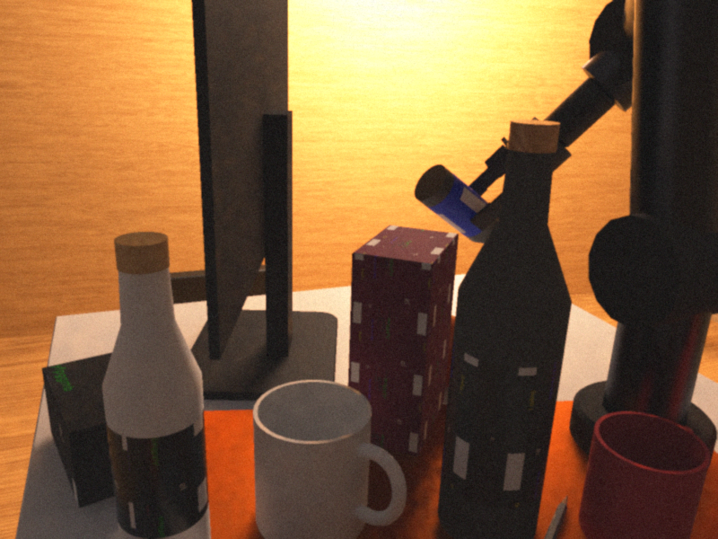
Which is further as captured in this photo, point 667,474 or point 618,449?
point 618,449

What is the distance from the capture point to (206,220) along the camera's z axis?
1.367 ft

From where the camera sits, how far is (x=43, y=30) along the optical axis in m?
2.271

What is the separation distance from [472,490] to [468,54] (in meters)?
2.572

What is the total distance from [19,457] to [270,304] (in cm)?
156.0

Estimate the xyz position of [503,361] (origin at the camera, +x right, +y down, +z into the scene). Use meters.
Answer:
(0.093, 0.059, 0.399)

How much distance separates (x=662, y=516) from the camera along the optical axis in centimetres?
42.3

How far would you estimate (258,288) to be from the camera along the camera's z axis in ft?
7.259

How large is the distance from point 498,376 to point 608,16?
0.480 meters

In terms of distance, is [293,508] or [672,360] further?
[672,360]

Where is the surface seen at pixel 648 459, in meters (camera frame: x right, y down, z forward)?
(0.229, 0.150, 0.489)

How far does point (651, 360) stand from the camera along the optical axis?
0.523 meters

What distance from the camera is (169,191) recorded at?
2.574 meters

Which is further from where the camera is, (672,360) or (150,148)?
(150,148)

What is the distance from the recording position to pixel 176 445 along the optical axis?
1.250ft

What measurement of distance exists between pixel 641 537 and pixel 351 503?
20.3 centimetres

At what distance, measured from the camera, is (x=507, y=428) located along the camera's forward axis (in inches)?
16.26
